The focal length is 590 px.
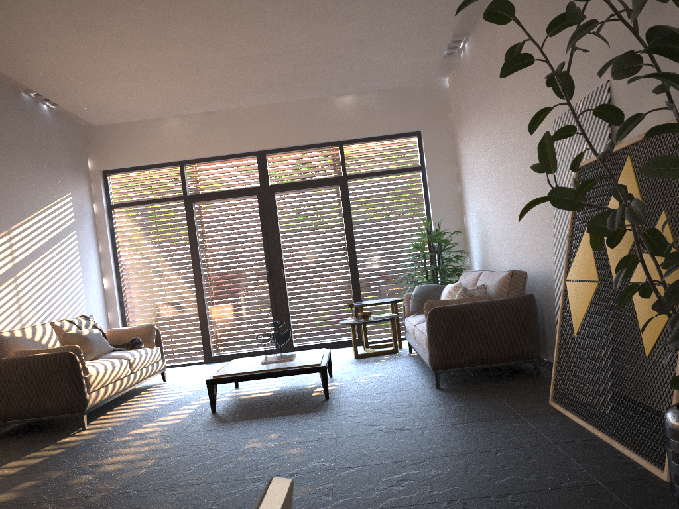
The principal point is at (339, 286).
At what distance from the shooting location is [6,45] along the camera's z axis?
17.1 feet

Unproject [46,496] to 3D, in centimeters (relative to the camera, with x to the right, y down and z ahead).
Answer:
(-167, 120, 336)

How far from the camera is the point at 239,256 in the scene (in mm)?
8429

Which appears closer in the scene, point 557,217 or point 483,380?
point 557,217

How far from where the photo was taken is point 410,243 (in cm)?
838

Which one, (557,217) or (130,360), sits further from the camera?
(130,360)

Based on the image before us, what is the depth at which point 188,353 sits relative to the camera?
848 centimetres

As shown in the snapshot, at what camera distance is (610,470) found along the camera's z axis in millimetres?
2742

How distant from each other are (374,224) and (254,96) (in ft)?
7.84

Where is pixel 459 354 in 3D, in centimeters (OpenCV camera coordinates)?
(100, 56, 486)

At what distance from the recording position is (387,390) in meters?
5.09

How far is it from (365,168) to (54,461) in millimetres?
5676

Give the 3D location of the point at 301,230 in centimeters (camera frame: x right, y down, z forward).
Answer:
(-55, -80, 841)

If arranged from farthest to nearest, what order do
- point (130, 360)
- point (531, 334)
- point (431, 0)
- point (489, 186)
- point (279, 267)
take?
point (279, 267), point (489, 186), point (130, 360), point (431, 0), point (531, 334)

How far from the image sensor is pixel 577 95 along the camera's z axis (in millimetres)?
3978

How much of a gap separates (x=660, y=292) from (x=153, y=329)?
5655 mm

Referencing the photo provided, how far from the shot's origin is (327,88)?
24.6 ft

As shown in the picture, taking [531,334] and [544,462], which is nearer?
[544,462]

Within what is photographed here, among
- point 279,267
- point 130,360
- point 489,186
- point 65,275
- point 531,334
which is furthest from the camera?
point 279,267

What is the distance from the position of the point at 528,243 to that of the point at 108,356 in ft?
14.4

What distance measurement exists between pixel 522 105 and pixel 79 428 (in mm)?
4766

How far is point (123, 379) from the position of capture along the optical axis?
5873 millimetres

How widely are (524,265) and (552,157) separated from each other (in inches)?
110
